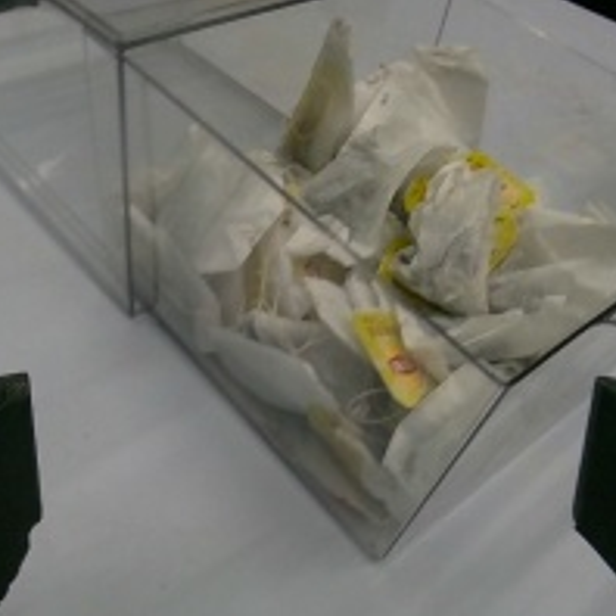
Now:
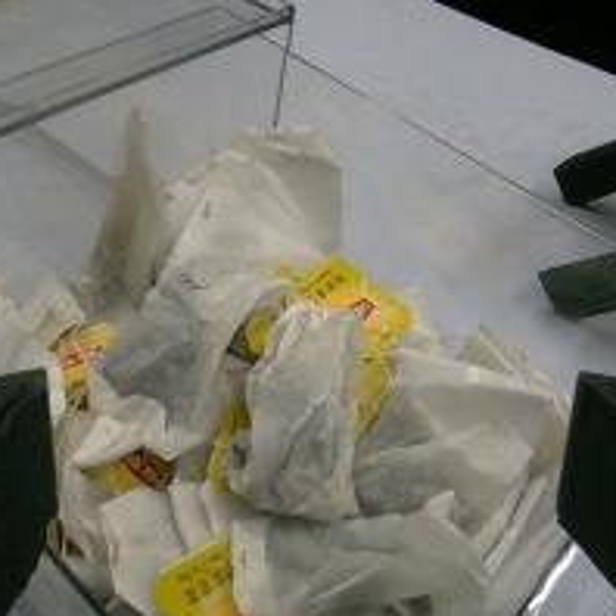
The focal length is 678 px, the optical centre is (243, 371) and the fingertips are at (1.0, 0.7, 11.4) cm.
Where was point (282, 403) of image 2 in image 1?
[440, 224]
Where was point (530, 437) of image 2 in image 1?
out of view
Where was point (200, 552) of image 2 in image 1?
[377, 310]
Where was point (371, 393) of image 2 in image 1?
[502, 242]
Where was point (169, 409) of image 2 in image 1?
[351, 228]
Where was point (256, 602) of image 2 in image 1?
[417, 342]
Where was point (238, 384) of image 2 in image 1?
[398, 227]
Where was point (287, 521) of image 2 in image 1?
[435, 310]
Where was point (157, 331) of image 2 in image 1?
[348, 171]
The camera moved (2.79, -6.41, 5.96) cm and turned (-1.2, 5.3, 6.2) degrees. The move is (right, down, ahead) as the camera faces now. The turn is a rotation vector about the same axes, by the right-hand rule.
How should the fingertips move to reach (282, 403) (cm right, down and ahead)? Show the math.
Same point in image 1: (440, 224)
Lens distortion: small
With the camera's turn undone = (440, 224) rotated by (1.2, -5.3, -6.2) degrees = (357, 196)
Parallax in y = 196 − 403 = -207 px
Pixels from centre = 196 − 371 = -175 px
Depth = (focal length × move down − pixels from centre × move ahead) ÷ parallax = (678 × (-6.41) − (-175) × 5.96) ÷ (-207) = (-4345.98 − (-1043)) ÷ (-207) = -3302.98 ÷ (-207) = 16.0 cm
Right of the camera = (x − centre x) × depth ÷ focal length = (282 − 243) × 16.0 ÷ 678 = 0.9 cm
Down from the camera = (y − centre y) × depth ÷ focal length = (403 − 371) × 16.0 ÷ 678 = 0.8 cm
Offset = (right, down, depth) − fingertips = (0.9, 0.8, 16.0) − (1.0, 0.7, 11.4) = (-0.1, 0.1, 4.6) cm
Would the fingertips close on that exact spot? no
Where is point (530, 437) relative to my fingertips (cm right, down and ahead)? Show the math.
Same point in image 1: out of view, so can't triangulate
Depth ≈ 15.7 cm
Right of the camera = (x − centre x) × depth ÷ focal length = (530 − 243) × 15.7 ÷ 678 = 6.6 cm
Down from the camera = (y − centre y) × depth ÷ focal length = (437 − 371) × 15.7 ÷ 678 = 1.5 cm
Offset = (right, down, depth) − fingertips = (6.6, 1.5, 15.7) − (1.0, 0.7, 11.4) = (5.6, 0.8, 4.3) cm
Would the fingertips close on that exact spot? no
